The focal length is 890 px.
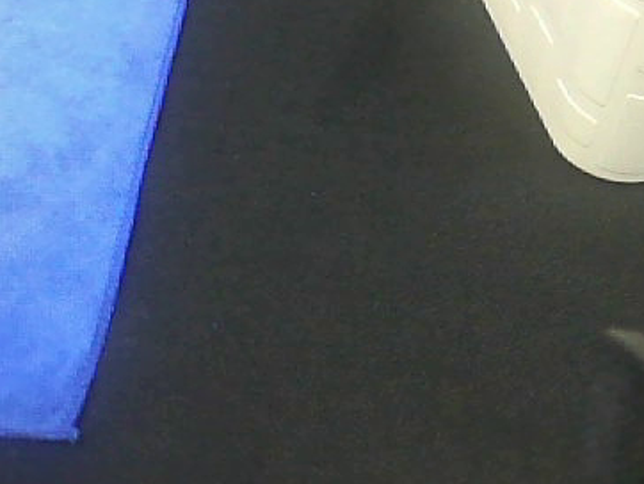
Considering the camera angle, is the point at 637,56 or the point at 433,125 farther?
the point at 433,125

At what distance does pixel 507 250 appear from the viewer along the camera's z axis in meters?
0.435

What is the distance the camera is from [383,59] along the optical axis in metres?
0.499

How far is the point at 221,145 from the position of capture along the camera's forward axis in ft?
1.501

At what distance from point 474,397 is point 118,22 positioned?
28.6 cm

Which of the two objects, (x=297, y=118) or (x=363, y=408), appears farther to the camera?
(x=297, y=118)

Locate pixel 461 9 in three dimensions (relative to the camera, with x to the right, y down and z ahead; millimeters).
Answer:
(81, -136, 525)

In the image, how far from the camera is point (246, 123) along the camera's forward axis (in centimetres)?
46.7

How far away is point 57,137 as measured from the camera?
0.453m

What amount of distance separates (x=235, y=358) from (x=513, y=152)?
182mm

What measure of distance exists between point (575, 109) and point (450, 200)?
71mm

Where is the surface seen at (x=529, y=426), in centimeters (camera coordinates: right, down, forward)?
(8.4, 7.5, 38.7)

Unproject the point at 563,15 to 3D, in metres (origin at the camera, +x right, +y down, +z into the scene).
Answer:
(0.106, -0.101, 0.404)

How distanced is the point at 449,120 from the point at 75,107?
0.200 metres

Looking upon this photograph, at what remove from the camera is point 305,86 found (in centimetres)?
48.4

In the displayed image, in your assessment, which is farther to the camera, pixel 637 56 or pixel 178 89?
pixel 178 89

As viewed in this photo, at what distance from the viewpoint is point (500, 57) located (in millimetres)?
505

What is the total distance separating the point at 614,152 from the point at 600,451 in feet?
1.067

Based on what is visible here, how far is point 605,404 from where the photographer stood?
0.391 ft

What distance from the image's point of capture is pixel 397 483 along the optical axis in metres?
0.369

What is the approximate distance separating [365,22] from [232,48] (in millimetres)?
80
